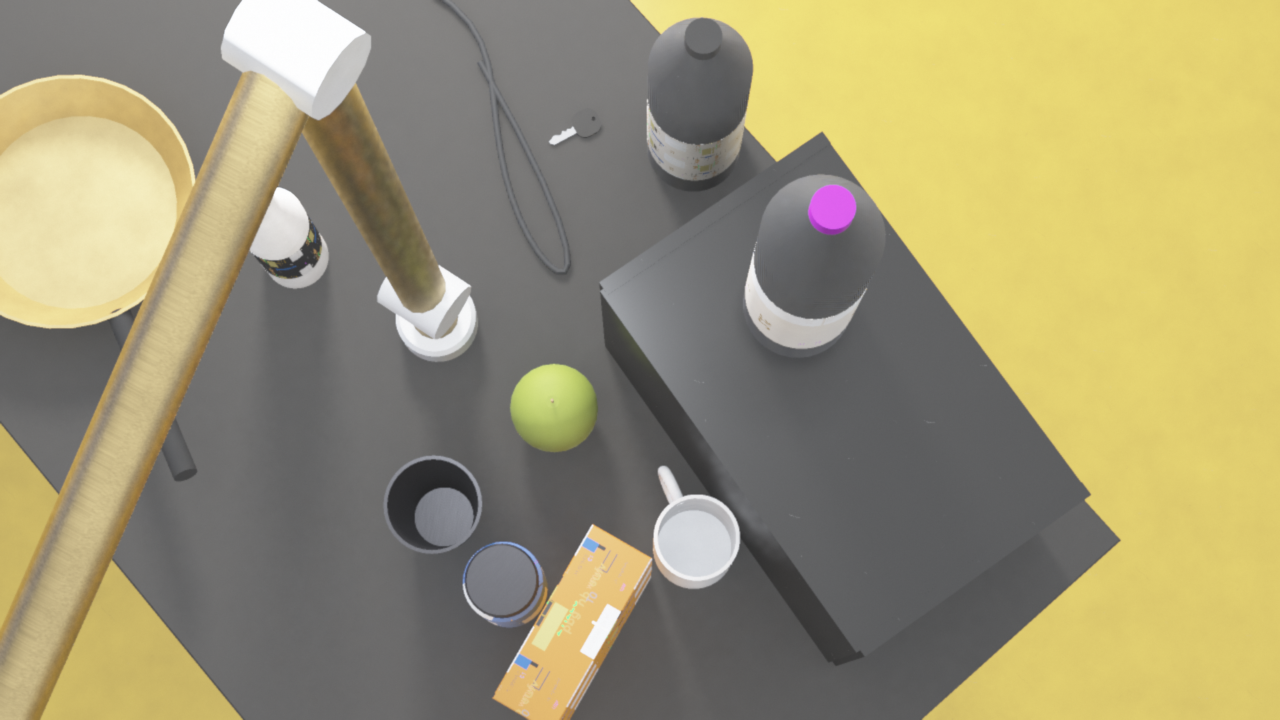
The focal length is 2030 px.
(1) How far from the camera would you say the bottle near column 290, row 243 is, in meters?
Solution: 1.75 meters
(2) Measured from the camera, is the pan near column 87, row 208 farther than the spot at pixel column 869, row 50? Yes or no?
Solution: no
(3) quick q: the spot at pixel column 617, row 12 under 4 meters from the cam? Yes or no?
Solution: yes
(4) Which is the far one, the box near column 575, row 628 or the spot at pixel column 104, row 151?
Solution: the spot at pixel column 104, row 151
